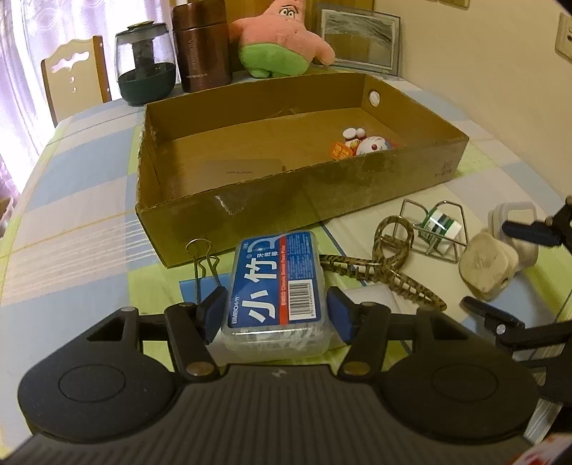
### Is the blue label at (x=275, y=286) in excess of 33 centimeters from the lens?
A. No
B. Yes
A

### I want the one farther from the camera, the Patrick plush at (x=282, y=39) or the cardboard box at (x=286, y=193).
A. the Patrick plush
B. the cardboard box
A

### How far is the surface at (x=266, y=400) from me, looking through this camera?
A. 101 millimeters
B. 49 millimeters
B

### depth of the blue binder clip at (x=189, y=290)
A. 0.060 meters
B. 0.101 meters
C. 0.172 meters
C

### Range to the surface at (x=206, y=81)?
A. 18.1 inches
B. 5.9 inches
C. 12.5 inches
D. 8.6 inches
A

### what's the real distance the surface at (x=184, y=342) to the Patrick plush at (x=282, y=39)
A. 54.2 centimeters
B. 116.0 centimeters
A

